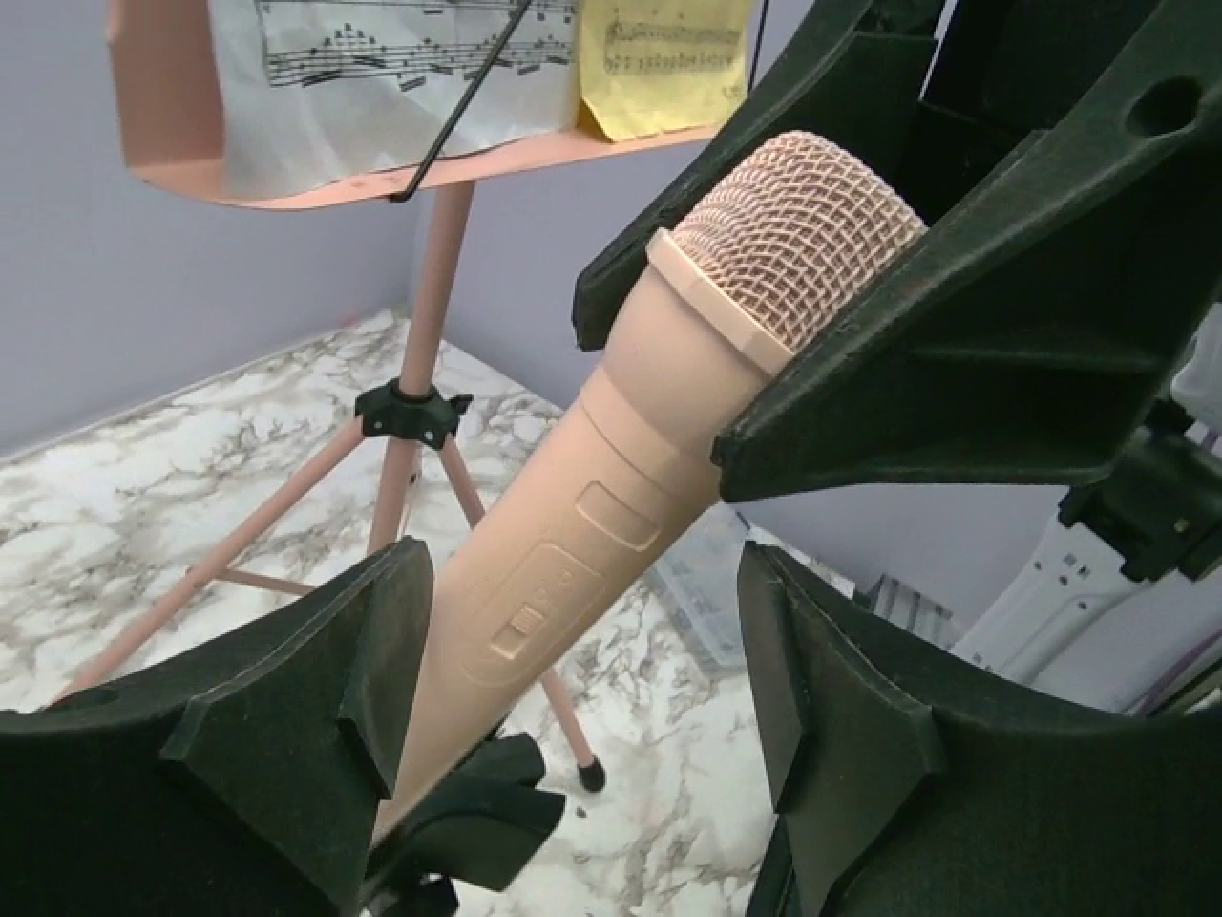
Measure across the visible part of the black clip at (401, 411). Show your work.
Actual size ≈ 6.3 cm
Edges: (355, 403), (458, 422)
Size in pixels = √((458 − 355)² + (422 − 403)²) = 105 px
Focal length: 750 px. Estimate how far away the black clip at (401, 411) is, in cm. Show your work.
Depth = focal length × actual size / size in pixels = 750 × 6.3 / 105 = 45.0 cm
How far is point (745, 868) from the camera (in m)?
0.58
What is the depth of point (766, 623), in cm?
13.1
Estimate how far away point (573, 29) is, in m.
0.32
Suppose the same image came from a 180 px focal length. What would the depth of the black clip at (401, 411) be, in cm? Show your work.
Depth = focal length × actual size / size in pixels = 180 × 6.3 / 105 = 10.8 cm
